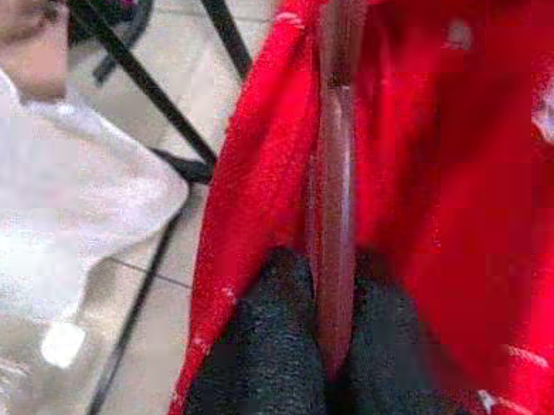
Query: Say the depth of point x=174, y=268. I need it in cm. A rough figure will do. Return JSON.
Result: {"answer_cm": 94}
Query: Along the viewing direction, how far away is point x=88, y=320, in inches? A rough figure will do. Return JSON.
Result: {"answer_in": 38}
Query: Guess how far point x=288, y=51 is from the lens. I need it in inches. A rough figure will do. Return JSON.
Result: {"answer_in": 4}
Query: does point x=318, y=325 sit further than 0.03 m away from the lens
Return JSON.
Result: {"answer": true}
